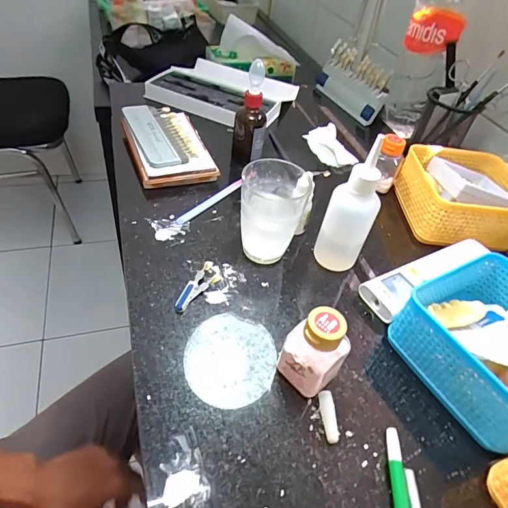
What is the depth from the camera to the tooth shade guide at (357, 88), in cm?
71.9
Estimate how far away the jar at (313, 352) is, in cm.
30.2
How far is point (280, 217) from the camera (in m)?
0.368
